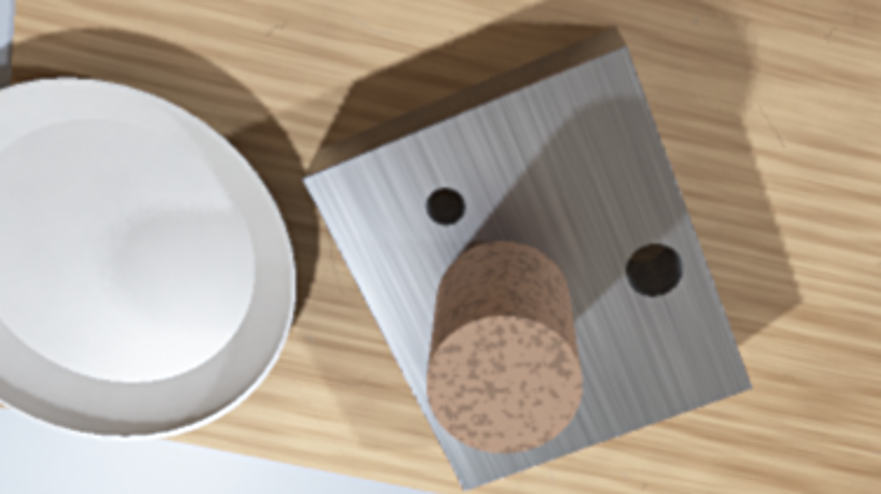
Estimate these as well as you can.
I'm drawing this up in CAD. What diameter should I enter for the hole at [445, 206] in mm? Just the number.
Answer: 15
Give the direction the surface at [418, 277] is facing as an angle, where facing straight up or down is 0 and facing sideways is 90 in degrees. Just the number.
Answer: 0
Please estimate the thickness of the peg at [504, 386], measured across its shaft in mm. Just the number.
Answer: 51
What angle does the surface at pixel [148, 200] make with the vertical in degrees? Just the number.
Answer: 90
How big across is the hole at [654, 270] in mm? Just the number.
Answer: 22
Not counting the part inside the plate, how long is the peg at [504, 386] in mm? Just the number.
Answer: 65
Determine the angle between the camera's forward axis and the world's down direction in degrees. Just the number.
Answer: 22
